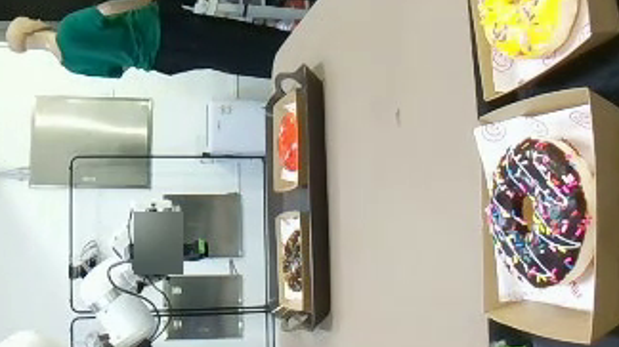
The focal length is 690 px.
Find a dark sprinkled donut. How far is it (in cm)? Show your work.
Location: (539, 243)
Edges: (525, 139), (550, 284)
Size in the image = √((550 - 525)² + (284 - 139)²) = 147 px
True size ≈ 9.1 cm
Distance from the camera = focal length × true size / size in the image = 690 × 9.1 / 147 = 42.7 cm
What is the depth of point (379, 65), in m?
0.759
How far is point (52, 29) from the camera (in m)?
2.946
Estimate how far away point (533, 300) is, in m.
0.420
